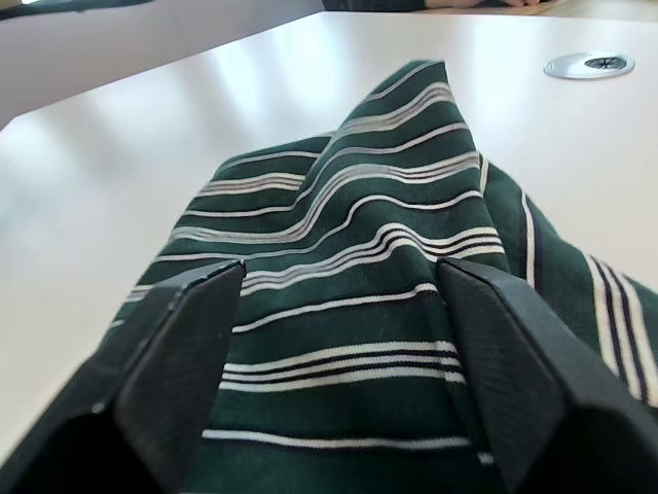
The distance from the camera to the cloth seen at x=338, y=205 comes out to 14.1 cm.
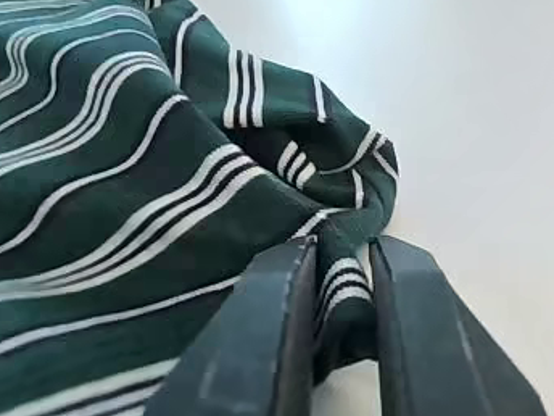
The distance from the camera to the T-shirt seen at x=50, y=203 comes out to 14.0 cm.
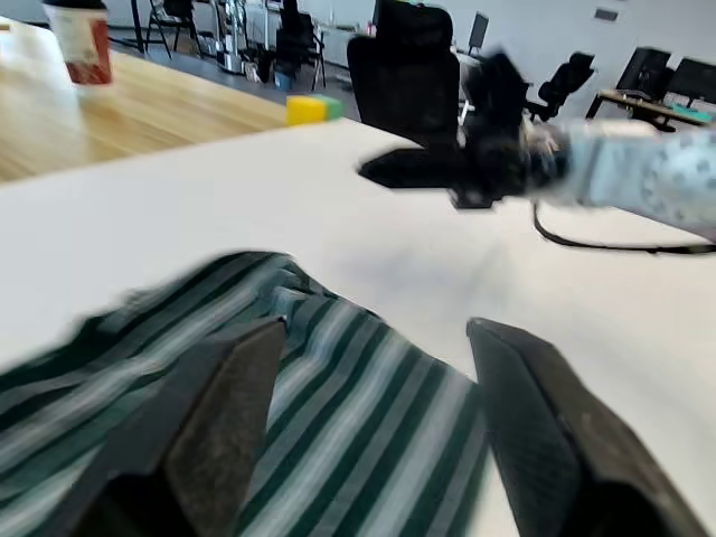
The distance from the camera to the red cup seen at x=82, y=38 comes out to 49.1 cm.
